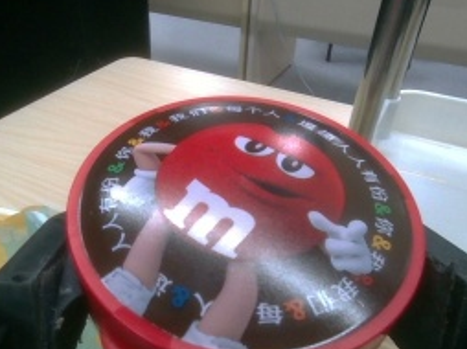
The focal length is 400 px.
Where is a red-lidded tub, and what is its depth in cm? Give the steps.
Pixel: (243, 221)
Endpoints: (74, 259), (421, 259)
Size in pixels = 421 - 74 = 347 px
Real size ≈ 6.2 cm
Distance from the camera = focal length * real size / size in pixels = 400 * 6.2 / 347 = 7.1 cm
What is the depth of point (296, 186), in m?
0.08
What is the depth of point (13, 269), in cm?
6.9
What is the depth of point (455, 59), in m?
1.31
